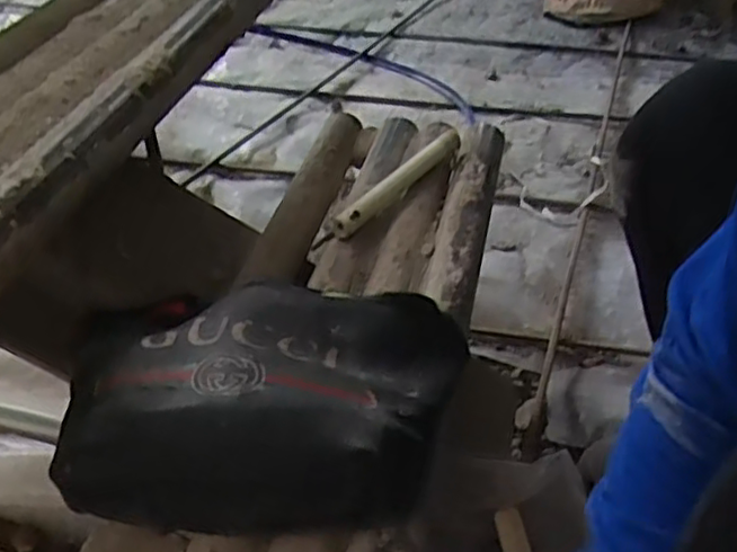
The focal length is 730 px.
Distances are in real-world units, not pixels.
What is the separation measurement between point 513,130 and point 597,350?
481mm

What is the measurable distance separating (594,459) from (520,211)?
16.42 inches

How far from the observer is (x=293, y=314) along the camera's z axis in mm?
492

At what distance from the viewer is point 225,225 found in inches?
27.42

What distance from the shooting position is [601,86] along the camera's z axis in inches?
52.10

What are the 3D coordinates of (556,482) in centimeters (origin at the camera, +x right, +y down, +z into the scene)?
(17.9, 19.7, 69.7)

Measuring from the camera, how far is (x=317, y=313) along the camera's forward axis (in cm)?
49.8

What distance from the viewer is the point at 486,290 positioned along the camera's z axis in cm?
94.9

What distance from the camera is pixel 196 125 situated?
1297 millimetres

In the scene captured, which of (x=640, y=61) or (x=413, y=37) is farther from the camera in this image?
(x=413, y=37)

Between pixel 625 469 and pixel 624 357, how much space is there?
460 millimetres

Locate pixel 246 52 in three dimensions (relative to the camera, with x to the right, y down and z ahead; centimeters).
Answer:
(-25.3, -46.3, 150.9)

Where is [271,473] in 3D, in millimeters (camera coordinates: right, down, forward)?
(-55, 111, 410)

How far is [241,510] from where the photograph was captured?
42.0 centimetres

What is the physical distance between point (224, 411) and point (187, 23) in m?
0.380

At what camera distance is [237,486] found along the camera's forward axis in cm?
41.3

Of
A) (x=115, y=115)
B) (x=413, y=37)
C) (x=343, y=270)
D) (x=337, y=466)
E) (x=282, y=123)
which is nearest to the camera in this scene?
(x=337, y=466)

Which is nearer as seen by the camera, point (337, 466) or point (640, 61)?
point (337, 466)

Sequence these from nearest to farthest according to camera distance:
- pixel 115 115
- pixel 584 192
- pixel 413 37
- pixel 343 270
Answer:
1. pixel 115 115
2. pixel 343 270
3. pixel 584 192
4. pixel 413 37

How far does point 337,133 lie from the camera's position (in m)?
0.793

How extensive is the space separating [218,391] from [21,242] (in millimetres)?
148

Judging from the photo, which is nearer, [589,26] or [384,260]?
[384,260]

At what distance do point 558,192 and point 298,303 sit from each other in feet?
2.297
